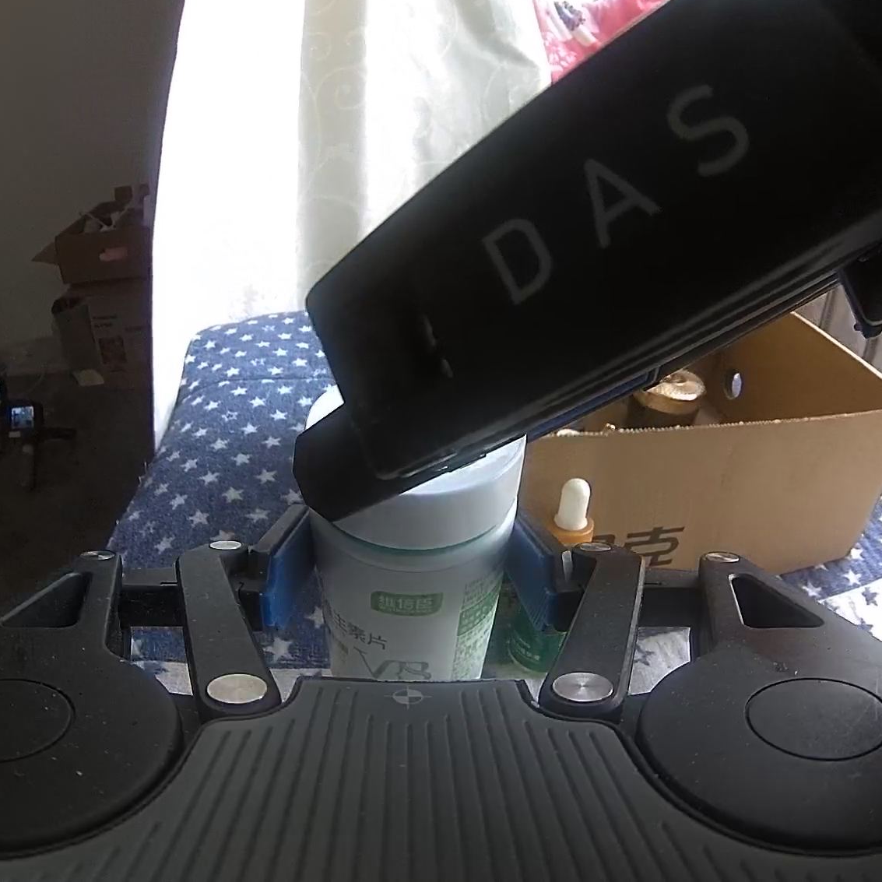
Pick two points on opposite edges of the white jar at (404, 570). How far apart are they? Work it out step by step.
Real size ≈ 4.2 cm
Edges: (321, 581), (503, 558)
Apparent size = √((503 - 321)² + (581 - 558)²) = 183 px
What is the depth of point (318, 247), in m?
1.038
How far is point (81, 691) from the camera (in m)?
0.054
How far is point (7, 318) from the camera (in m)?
1.619
